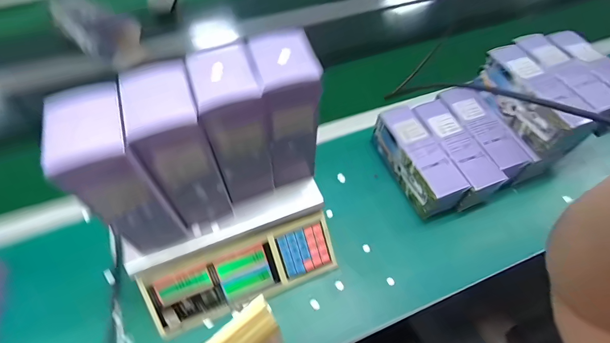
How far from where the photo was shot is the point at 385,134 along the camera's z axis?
0.59m

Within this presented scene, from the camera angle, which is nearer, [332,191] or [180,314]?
[180,314]

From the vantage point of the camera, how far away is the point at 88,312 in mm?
578

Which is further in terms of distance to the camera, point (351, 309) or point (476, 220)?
point (476, 220)

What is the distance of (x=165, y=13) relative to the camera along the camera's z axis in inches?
36.53

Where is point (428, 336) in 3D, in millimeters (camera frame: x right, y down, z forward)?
(401, 539, 1052)

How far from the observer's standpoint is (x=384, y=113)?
0.60 m

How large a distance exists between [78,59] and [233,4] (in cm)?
51.3

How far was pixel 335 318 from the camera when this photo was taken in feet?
1.59

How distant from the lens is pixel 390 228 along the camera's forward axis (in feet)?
1.90

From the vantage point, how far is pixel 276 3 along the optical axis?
3.489 feet

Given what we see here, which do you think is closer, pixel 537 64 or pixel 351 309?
pixel 351 309

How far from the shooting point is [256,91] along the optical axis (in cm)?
32.8

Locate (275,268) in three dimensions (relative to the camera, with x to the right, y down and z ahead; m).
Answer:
(-0.044, 0.145, 0.481)

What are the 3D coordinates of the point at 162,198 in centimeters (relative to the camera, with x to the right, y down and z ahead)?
(-16.1, 3.0, 36.7)

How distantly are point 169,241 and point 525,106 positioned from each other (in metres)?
0.59

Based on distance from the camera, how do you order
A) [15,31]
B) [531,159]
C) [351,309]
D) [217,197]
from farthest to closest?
[15,31], [531,159], [351,309], [217,197]

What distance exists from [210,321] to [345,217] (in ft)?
0.89

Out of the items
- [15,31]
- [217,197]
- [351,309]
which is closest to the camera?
[217,197]

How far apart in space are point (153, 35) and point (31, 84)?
1.512ft

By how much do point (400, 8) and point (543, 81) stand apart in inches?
55.05

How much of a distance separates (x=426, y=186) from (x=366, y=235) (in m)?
0.13

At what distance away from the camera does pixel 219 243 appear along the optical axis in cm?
46.7
